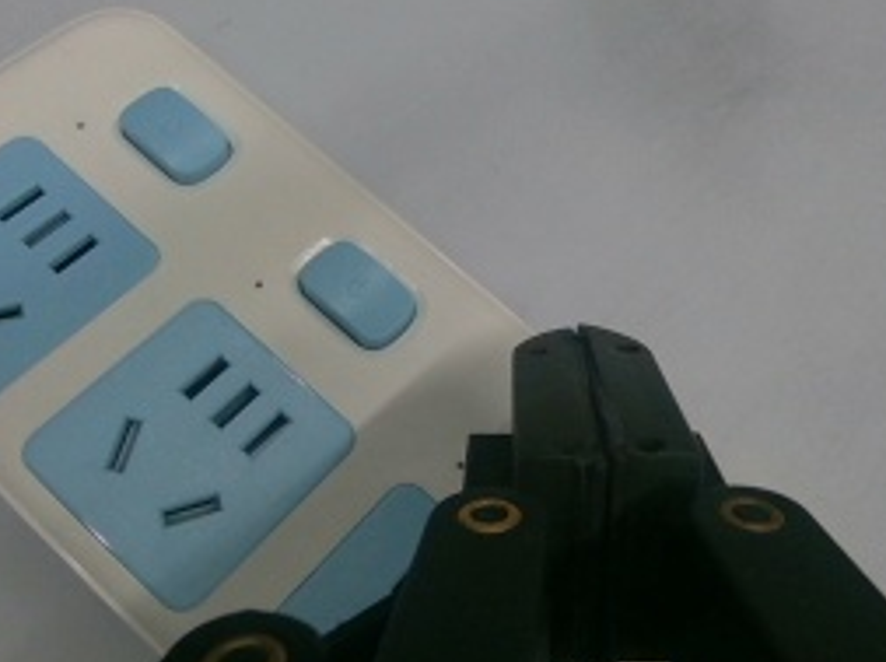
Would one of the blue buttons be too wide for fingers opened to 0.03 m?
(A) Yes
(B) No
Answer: (B) No
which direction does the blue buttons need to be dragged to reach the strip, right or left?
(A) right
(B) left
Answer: (B) left
